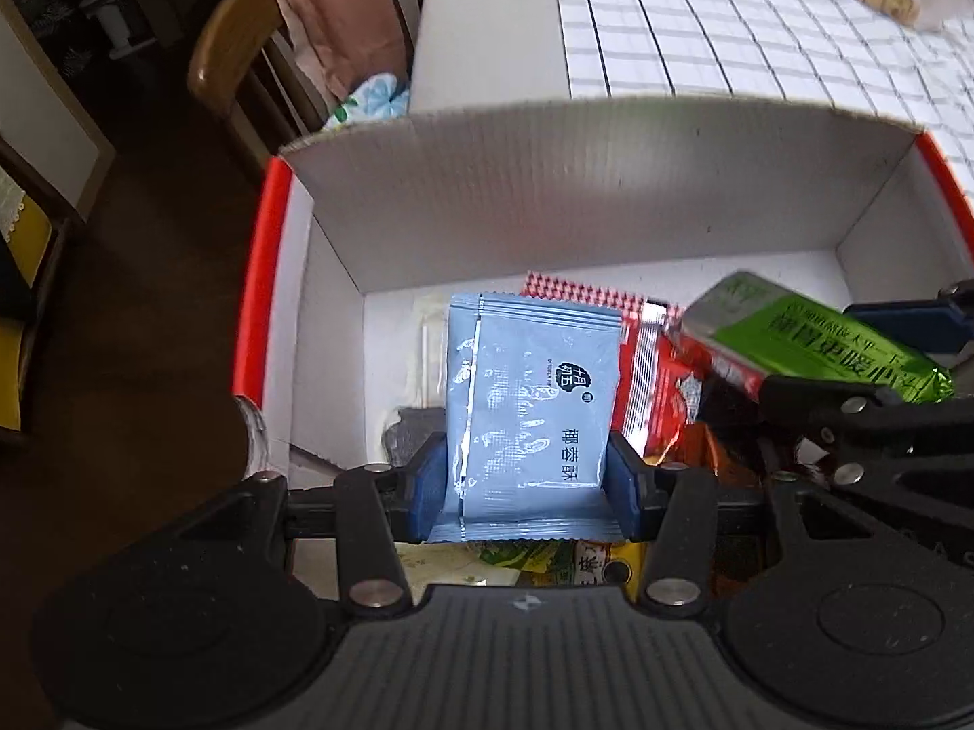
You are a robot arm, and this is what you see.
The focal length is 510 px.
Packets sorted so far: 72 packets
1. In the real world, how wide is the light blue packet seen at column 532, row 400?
About 0.049 metres.
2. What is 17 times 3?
It is 51
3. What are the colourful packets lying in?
Box
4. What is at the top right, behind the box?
It is a white cloth with a dark grid pattern.
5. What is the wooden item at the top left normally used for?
It is normally used for sitting on.
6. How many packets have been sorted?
72 packets
